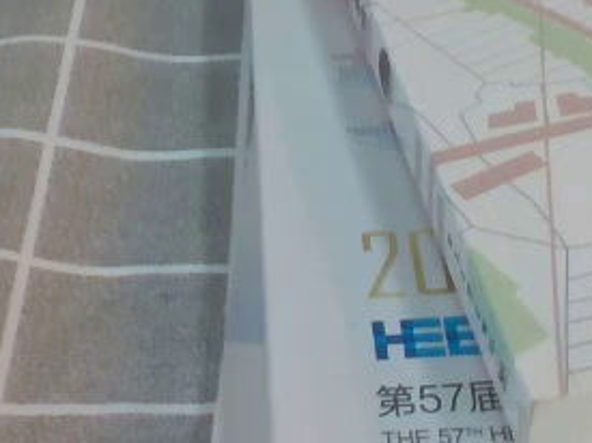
Query: What is the distance between the camera and the point at 321,308?
Result: 26.9 cm
Query: How far is the point at 136,112 from where the picture was taken?
Result: 33.6 cm
Query: Report the depth value at the point at 278,173.
Result: 29.8 cm
Query: distance camera the point at 582,366
Result: 23.7 cm
Query: Estimate the distance from the camera to the point at 35,291.
Result: 29.5 cm
